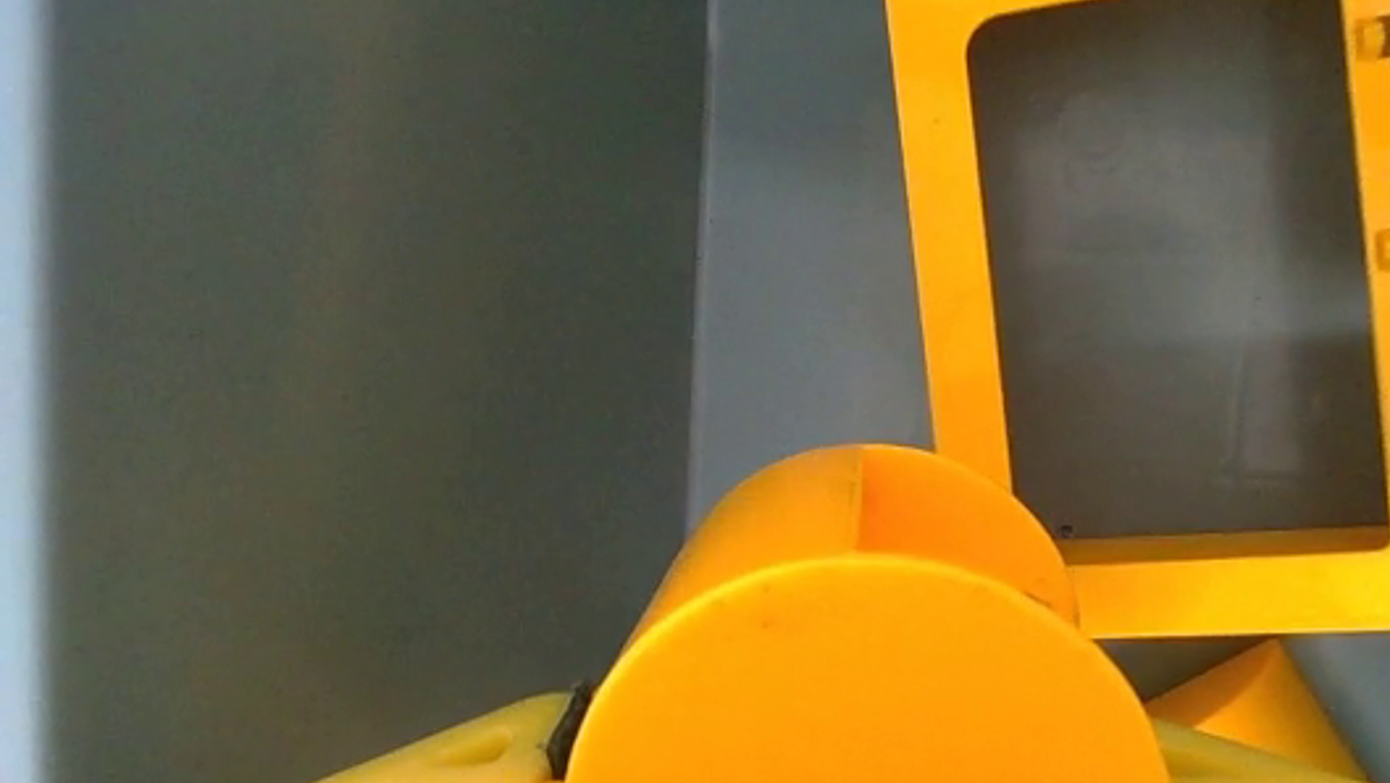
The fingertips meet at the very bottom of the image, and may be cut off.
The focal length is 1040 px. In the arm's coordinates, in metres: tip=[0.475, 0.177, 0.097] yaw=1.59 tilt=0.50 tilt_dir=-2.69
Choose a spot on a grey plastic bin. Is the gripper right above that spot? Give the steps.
Grey plastic bin: at (340, 269)
Spot straight below the gripper: (845, 763)
Gap right in the picture ≈ -0.046 m
Gap up in the picture ≈ 0.046 m
Picture right, in the arm's axes = (cos(yaw), sin(yaw)) = (cos(1.59), sin(1.59)) = (-0.019, 1.000)
Picture up, in the arm's axes = (-sin(yaw), cos(yaw)) = (-1.000, -0.019)
Move = gap right * picture right + gap up * picture up = -0.046 * (-0.019, 1.000) + 0.046 * (-1.000, -0.019) = (-0.045, -0.047) m
New position = tip + move = (0.475, 0.177) + (-0.045, -0.047) = (0.430, 0.130) m
Distance to move = sqrt((-0.045)^2 + (-0.047)^2) = 0.065 m
Lined up (within 0.02 m)? 0.065 >= 0.02, so no
